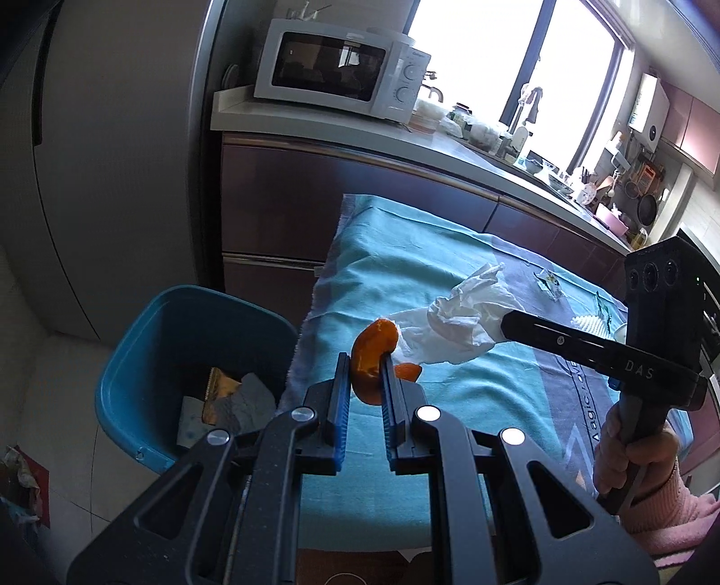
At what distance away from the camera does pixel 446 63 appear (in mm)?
912

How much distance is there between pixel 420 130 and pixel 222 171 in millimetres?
650

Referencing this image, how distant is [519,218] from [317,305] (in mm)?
751

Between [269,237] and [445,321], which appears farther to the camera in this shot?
[269,237]

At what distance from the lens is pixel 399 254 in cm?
33.7

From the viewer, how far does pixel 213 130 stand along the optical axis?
18.71 inches

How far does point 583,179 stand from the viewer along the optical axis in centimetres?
124.6

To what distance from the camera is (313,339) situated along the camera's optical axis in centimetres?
23.5

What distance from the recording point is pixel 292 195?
1.996 feet

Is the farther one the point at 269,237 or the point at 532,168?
the point at 532,168

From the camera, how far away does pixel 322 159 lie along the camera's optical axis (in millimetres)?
557

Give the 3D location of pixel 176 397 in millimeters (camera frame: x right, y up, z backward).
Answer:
(-271, -154, -314)

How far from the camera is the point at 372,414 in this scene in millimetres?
185

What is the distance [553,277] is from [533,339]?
357mm

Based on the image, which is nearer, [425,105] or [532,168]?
[425,105]

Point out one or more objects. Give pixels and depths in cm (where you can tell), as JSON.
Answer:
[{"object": "white foam net", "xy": [590, 322]}, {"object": "small clear wrapper", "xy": [549, 286]}, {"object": "blue plastic waste bin", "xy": [149, 360], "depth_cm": 24.7}]

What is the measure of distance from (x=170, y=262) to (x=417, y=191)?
24.91 inches

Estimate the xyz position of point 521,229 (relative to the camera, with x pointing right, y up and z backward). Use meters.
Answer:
(0.511, 0.198, -0.778)
